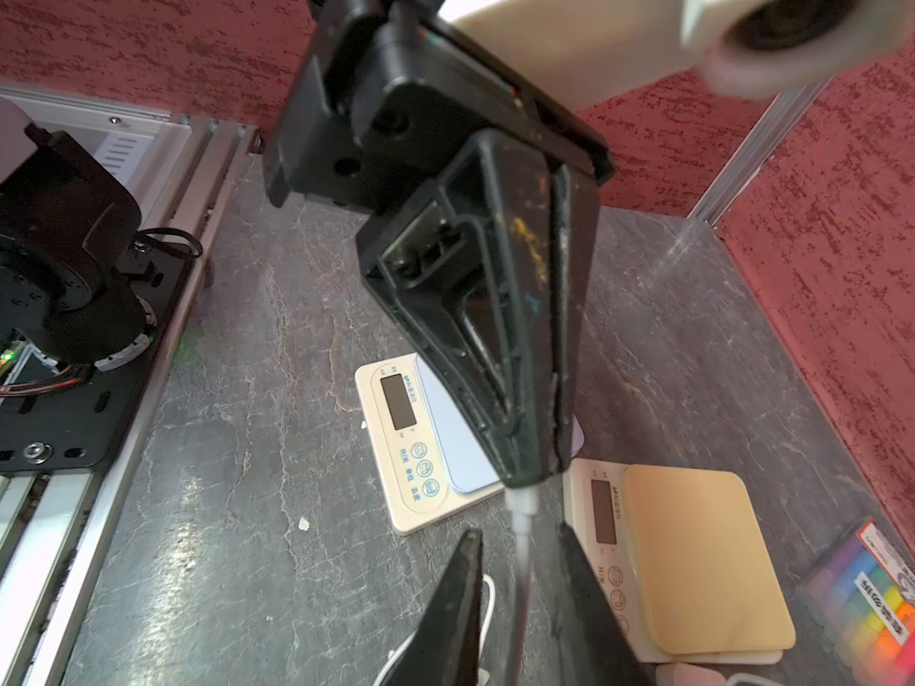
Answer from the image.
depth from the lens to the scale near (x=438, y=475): 31cm
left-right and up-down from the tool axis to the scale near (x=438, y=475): Left 6cm; down 14cm
